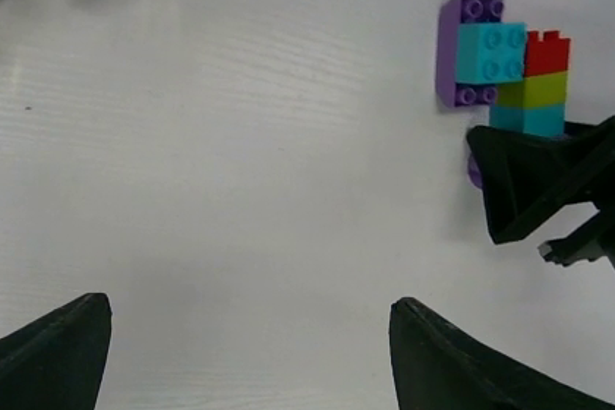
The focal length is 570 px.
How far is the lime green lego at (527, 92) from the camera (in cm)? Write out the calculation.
Physical size ≈ 4.2 cm
Endpoints: (499, 97), (567, 87)
Size in pixels = √((567 − 499)² + (97 − 87)²) = 69 px
Depth = focal length × physical size / size in pixels = 570 × 4.2 / 69 = 34.7 cm
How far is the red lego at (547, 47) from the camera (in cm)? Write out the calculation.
Physical size ≈ 2.4 cm
Endpoints: (547, 31), (547, 73)
Size in pixels = 73 − 31 = 42 px
Depth = focal length × physical size / size in pixels = 570 × 2.4 / 42 = 32.6 cm
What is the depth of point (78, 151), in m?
0.287
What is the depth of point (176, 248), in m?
0.321
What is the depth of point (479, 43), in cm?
30.4
